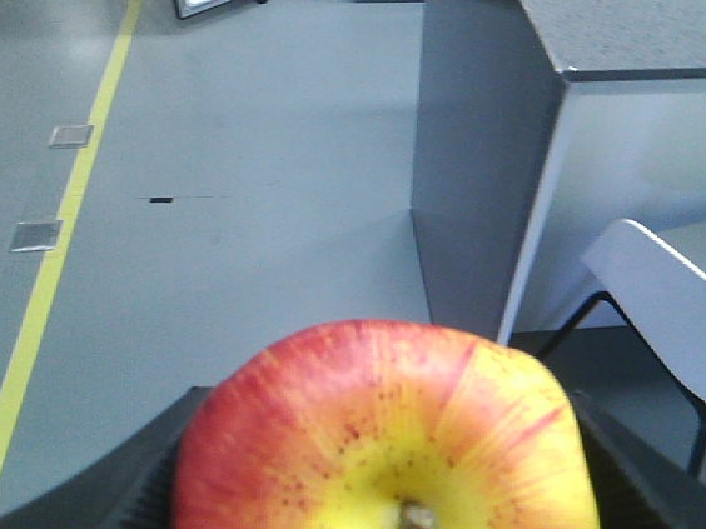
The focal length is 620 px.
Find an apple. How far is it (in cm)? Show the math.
Location: (377, 459)
Edges: (178, 460), (583, 460)
Size in pixels = 583 - 178 = 405 px
True size ≈ 6.2 cm
Distance from the camera = focal length · true size / size in pixels = 620 · 6.2 / 405 = 9.5 cm
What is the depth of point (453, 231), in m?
1.219
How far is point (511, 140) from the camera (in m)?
0.813
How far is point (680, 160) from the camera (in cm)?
117.2
